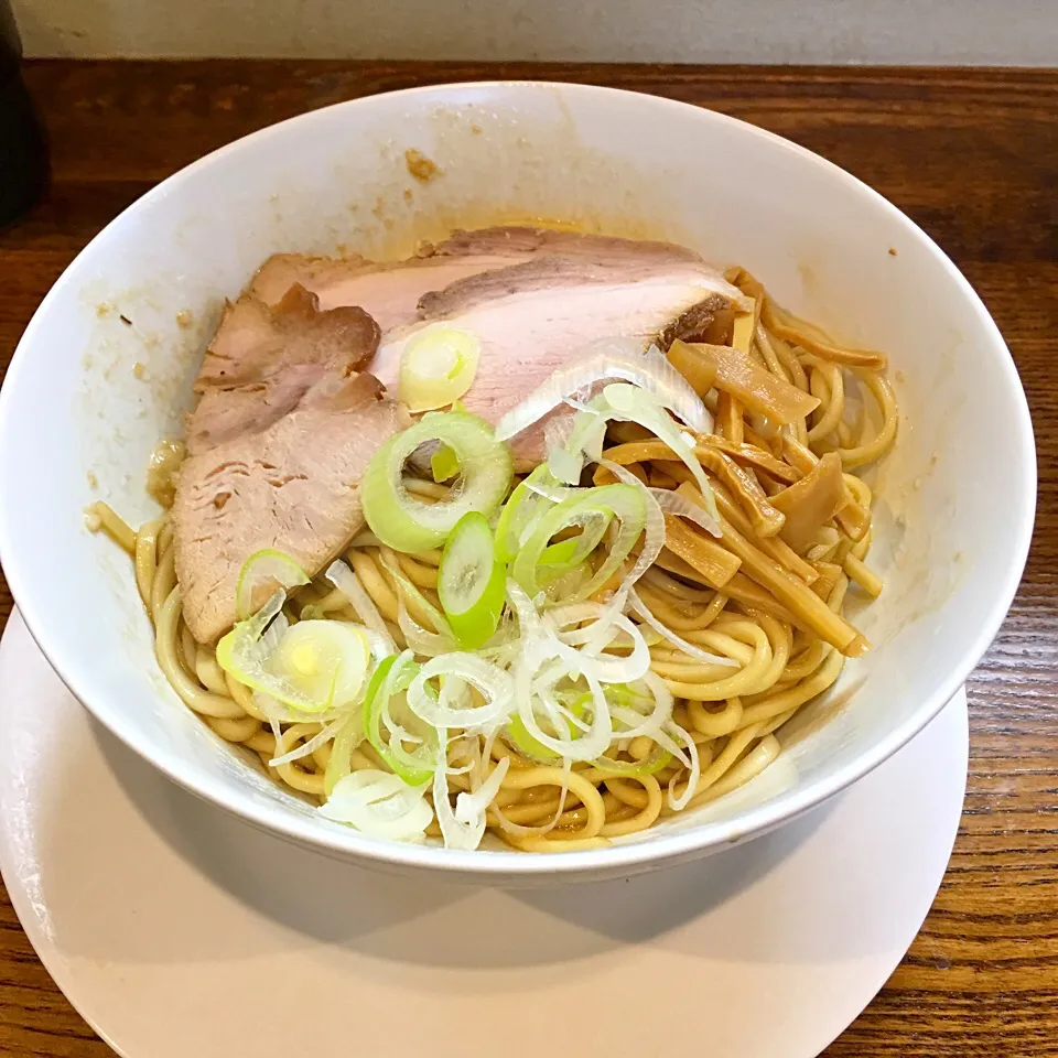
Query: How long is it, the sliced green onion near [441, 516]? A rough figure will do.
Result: 3 centimetres
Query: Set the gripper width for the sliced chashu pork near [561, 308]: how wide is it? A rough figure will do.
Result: 5 centimetres
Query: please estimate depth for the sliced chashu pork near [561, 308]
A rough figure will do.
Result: 33 centimetres
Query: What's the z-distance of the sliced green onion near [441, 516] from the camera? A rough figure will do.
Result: 30 centimetres
